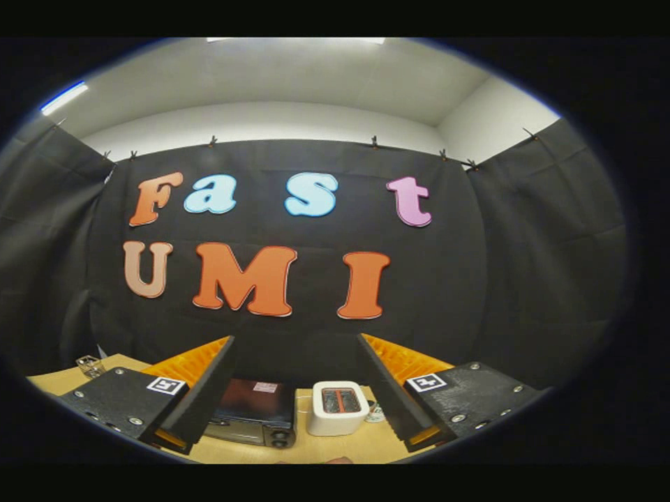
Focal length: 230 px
**Question:** Compared with the toaster oven at (252, 413), is the spot at (420, 408) farther from the camera? True or false?
**Answer:** false

**Question:** Distance of the toaster oven at (252, 413) relative to the spot at (108, 327) in m?
**Answer:** 0.894 m

**Question:** I wonder if the spot at (190, 391) is further away from the camera than the spot at (345, 196). True or false?
**Answer:** false

**Question:** Please tell me whether the spot at (174, 143) or the spot at (108, 327) is farther from the camera.
**Answer:** the spot at (174, 143)

**Question:** How far away from the viewer does the spot at (251, 378) sit in m?
**Answer:** 0.669 m

**Question:** distance from the spot at (190, 391) to the spot at (345, 196) in m?
**Answer:** 0.843 m

